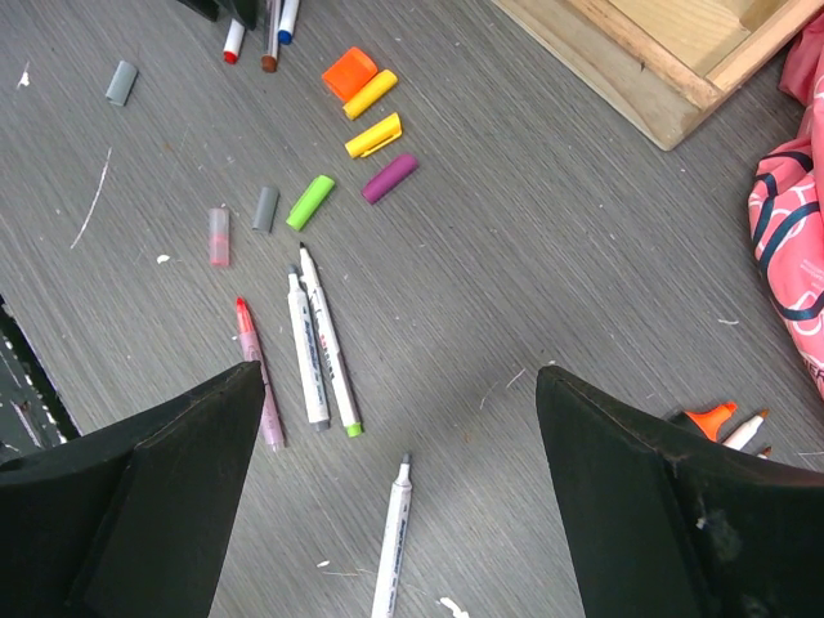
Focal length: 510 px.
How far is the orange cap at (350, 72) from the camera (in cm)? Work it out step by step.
True size ≈ 3.4 cm
Edge pixels: (332, 91), (367, 55)
Apparent size = √((367 - 332)² + (91 - 55)²) = 50 px
Depth = focal length × true size / apparent size = 510 × 3.4 / 50 = 34.7 cm
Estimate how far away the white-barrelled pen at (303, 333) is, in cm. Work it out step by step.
True size ≈ 11.0 cm
Edge pixels: (291, 266), (321, 430)
Apparent size = √((321 - 291)² + (430 - 266)²) = 167 px
Depth = focal length × true size / apparent size = 510 × 11.0 / 167 = 33.6 cm
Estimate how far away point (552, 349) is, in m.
0.323
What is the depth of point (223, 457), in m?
0.118
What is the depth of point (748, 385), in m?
0.308
